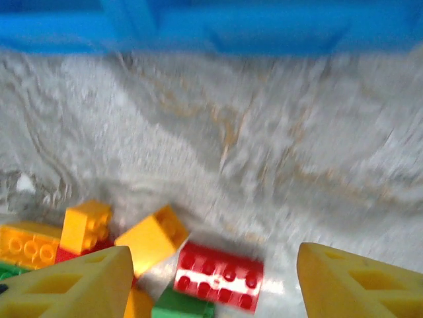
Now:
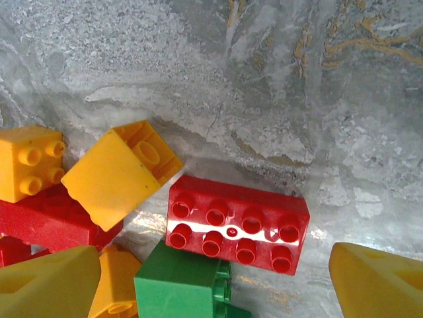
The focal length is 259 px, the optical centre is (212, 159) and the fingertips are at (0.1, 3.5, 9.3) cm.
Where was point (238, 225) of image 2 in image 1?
[221, 277]
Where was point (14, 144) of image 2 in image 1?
[88, 217]
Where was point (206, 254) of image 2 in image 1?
[199, 297]
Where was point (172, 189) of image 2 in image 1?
[181, 251]
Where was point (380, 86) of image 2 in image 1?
[306, 199]
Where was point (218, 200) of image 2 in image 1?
[209, 259]
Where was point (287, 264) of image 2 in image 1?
[249, 304]
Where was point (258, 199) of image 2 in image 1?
[233, 261]
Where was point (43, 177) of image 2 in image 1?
[97, 236]
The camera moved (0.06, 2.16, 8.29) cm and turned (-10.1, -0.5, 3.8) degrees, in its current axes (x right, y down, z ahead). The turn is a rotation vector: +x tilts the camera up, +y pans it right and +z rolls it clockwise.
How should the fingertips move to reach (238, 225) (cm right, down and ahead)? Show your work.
In image 1: (221, 277)
Lens distortion: small
Corrected for the turn = (221, 277) rotated by (10.1, 0.5, -3.8) degrees = (229, 225)
Parallax in x = 229 − 238 = -9 px, too small to triangulate
Depth by eye ≈ 11.8 cm
Right of the camera = (x − centre x) × depth / focal length = (238 − 212) × 11.8 / 259 = 1.2 cm
Down from the camera = (y − centre y) × depth / focal length = (225 − 159) × 11.8 / 259 = 3.0 cm
Offset = (right, down, depth) − fingertips = (1.2, 3.0, 11.8) − (0.1, 3.5, 9.3) = (1.1, -0.5, 2.5) cm
Between the fingers? no
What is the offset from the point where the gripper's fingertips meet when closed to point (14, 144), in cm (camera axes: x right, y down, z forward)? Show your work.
In image 1: (88, 217)
Lens distortion: small
Corrected for the turn = (88, 217) rotated by (10.1, 0.5, -3.8) degrees = (96, 178)
Parallax in x = 96 − 14 = 82 px
Pixels from centre = 96 − 212 = -116 px
Depth = (focal length × move right − pixels from centre × move ahead) / parallax = (259 × 0.06 − (-116) × 8.29) / 82 = (15.54 − (-961.64)) / 82 = 977.18 / 82 = 11.9 cm
Right of the camera = (x − centre x) × depth / focal length = (14 − 212) × 11.9 / 259 = -9.1 cm
Down from the camera = (y − centre y) × depth / focal length = (144 − 159) × 11.9 / 259 = -0.7 cm
Offset = (right, down, depth) − fingertips = (-9.1, -0.7, 11.9) − (0.1, 3.5, 9.3) = (-9.2, -4.2, 2.6) cm
Between the fingers? no
